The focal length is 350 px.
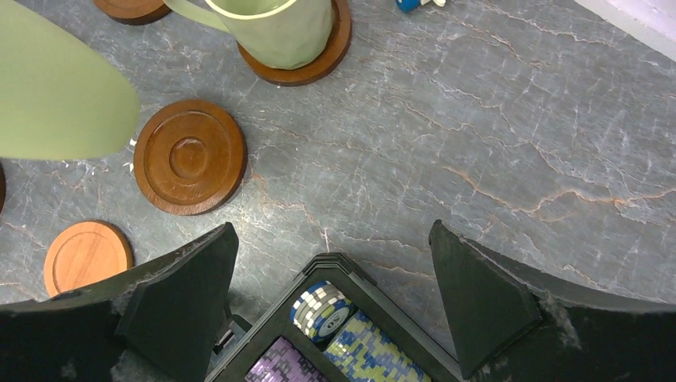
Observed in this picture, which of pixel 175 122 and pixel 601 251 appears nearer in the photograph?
pixel 601 251

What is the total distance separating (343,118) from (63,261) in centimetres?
30.1

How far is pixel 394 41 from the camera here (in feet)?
1.03

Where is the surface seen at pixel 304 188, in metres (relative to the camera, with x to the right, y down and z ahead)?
(-0.029, -0.004, 0.311)

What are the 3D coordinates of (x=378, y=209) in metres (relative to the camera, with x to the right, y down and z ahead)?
(0.036, 0.015, 0.300)

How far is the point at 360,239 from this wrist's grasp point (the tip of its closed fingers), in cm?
15.3

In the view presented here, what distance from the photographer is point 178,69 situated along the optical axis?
1.120 ft

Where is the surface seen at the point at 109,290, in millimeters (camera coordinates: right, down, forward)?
(-51, 22, 77)

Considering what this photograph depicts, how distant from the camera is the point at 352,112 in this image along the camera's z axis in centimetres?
31.2

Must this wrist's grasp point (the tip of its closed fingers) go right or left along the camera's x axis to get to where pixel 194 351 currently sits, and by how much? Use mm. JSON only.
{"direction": "left", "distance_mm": 41}

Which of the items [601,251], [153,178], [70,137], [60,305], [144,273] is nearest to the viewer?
[60,305]

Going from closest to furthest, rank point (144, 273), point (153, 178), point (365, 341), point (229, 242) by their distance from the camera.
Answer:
point (144, 273) → point (229, 242) → point (365, 341) → point (153, 178)

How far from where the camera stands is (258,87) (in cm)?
32.7

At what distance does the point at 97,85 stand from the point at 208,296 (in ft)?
0.51

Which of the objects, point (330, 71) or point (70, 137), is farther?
point (330, 71)

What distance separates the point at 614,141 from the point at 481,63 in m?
0.12

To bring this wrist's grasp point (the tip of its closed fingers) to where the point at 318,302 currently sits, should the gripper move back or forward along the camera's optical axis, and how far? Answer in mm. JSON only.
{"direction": "forward", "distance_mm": 86}

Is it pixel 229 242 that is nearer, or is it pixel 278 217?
pixel 229 242

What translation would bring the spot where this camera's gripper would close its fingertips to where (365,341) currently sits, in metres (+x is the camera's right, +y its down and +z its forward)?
(0.021, 0.082, 0.078)

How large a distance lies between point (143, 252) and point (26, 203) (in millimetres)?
143

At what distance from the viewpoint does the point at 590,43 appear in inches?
11.48

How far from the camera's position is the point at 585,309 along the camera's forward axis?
0.193 ft

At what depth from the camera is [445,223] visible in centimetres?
29.1

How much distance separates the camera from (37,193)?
0.35 metres

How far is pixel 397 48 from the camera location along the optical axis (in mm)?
313

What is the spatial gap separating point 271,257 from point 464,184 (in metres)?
0.18

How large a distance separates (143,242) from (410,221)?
0.25m
